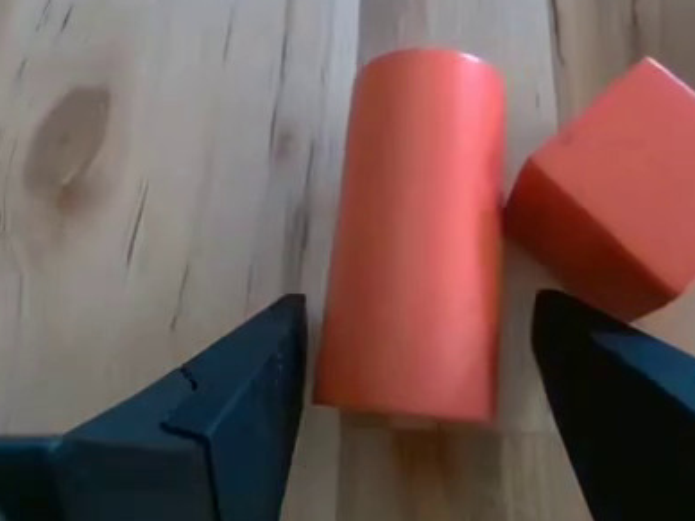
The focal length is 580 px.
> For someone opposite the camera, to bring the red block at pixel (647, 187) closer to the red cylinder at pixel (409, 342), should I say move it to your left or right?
right
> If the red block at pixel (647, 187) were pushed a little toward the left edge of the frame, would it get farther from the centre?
no
